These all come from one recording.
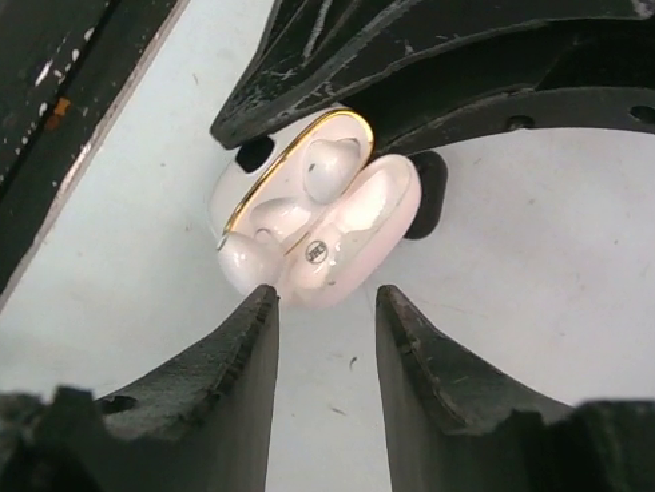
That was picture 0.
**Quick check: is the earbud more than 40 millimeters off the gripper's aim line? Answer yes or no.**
No.

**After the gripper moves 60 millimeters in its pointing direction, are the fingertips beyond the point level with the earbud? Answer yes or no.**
Yes.

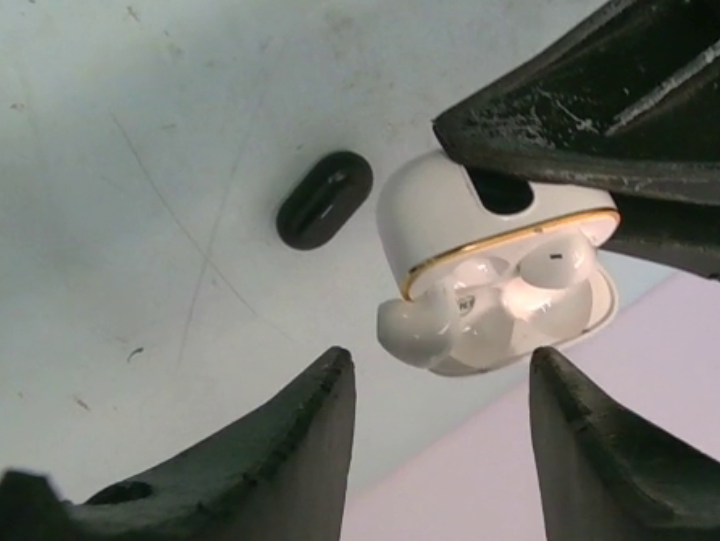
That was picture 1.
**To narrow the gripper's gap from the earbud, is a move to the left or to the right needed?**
Right.

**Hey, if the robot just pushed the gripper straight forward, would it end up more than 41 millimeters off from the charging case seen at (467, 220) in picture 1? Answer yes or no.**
No.

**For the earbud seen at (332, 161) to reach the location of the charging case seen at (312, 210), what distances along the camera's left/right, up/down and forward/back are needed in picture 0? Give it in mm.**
Left 6 millimeters; down 13 millimeters; forward 5 millimeters.

